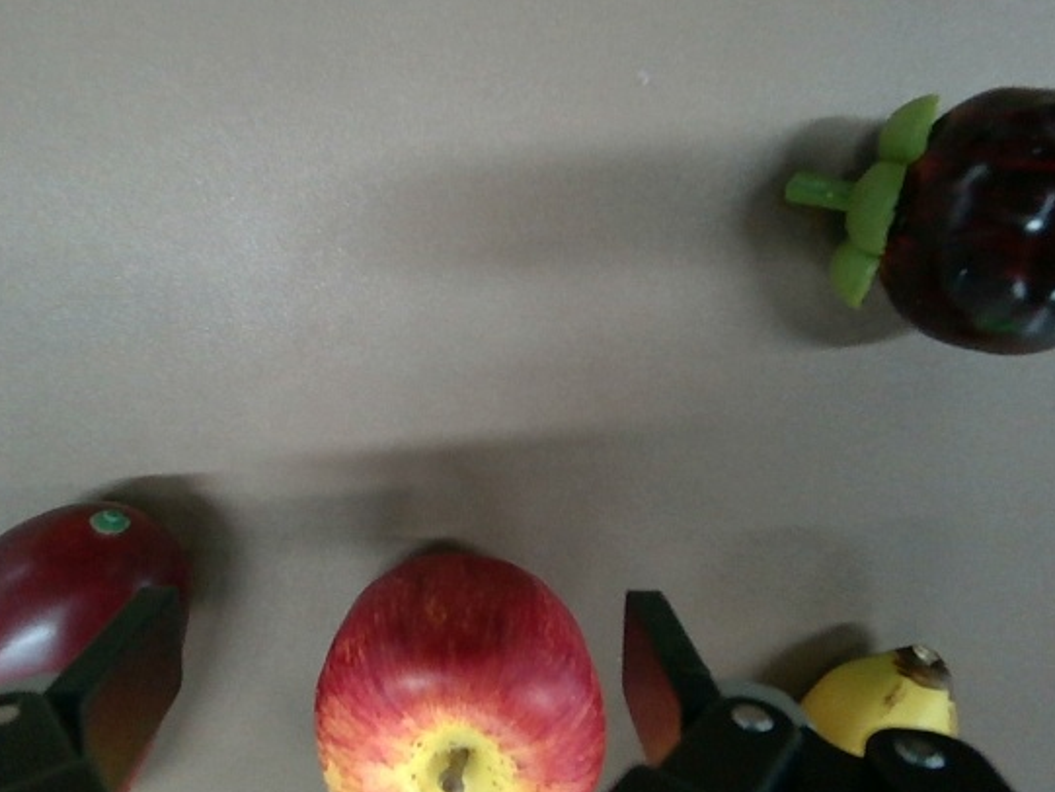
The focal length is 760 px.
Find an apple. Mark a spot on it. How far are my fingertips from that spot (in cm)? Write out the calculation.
Where the fingertips would meet: at (401, 631), depth ≈ 16.4 cm
Apple: at (459, 677), depth ≈ 16.9 cm
Ahead = object depth - fingertip depth = 16.9 - 16.4 = 0.5 cm
Right of the fingertips ≈ 1.3 cm
Down from the fingertips ≈ 1.2 cm
Straight-line distance = √(ahead² + right² + down²) = √(0.5² + 1.3² + 1.2²) = 1.8 cm
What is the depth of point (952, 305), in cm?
17.4
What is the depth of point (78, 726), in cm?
11.3
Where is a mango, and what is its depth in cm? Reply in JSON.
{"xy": [22, 621], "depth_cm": 18.4}
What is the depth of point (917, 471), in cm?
22.3
